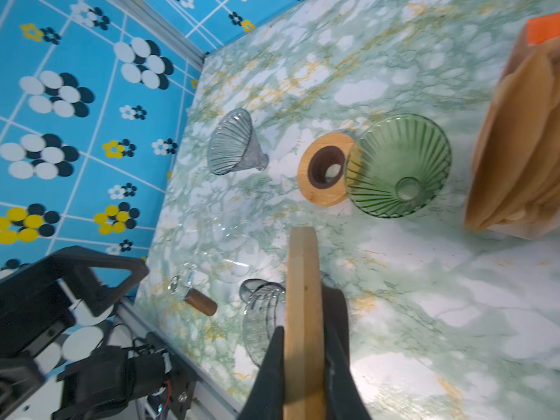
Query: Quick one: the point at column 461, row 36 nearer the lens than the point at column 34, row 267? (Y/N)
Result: N
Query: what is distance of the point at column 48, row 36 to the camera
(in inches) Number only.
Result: 22.5
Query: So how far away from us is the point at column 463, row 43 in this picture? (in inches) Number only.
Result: 10.3
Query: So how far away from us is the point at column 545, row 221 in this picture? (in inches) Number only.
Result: 6.4
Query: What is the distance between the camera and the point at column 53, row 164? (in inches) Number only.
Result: 23.4
